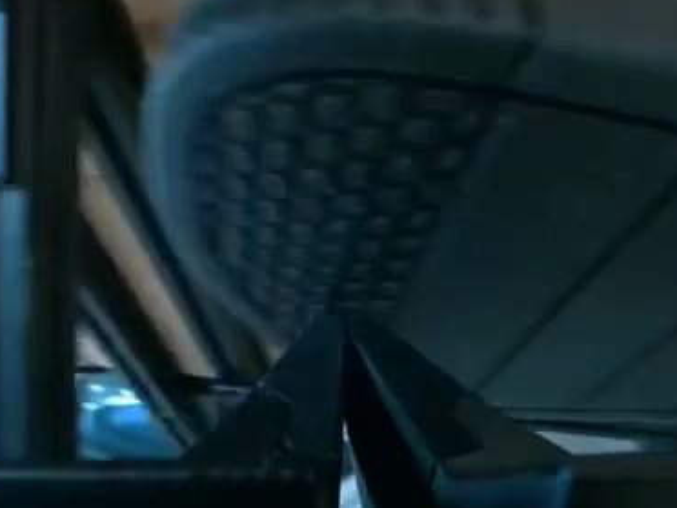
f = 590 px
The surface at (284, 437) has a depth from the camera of six centimetres.
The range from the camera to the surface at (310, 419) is seven centimetres.
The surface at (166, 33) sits seventeen centimetres from the camera.
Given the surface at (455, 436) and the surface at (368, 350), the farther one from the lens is the surface at (368, 350).
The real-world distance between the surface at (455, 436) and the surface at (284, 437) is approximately two centimetres.
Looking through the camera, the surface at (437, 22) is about eight centimetres away.
